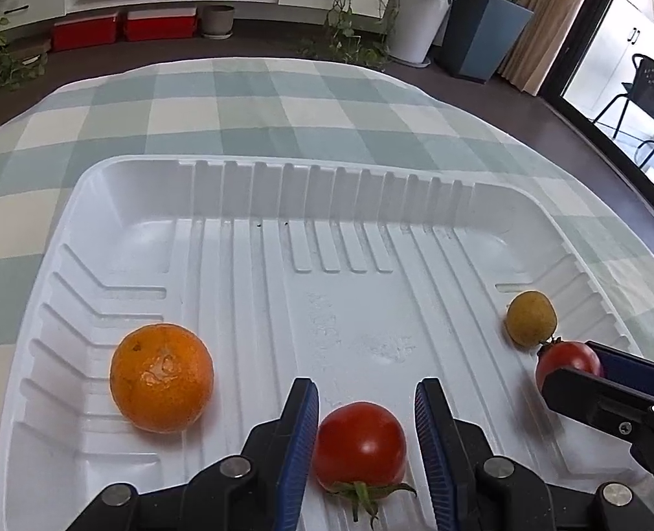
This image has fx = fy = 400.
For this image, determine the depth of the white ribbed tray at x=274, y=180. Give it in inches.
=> Approximately 8.6 inches.
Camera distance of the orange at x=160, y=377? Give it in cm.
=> Approximately 12.2 centimeters.
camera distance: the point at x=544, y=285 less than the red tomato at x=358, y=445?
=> No.
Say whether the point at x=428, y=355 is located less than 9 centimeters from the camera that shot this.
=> No.
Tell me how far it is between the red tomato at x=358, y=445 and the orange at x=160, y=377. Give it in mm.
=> Approximately 68 millimeters.
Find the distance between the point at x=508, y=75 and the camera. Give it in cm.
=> Approximately 226.0 centimeters.
